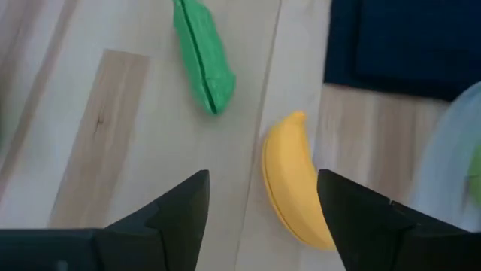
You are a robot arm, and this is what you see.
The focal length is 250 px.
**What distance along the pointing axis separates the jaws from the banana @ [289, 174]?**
4.0 cm

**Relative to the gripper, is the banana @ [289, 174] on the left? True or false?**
False

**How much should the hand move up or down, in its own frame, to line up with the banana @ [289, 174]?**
Down 2.0 cm

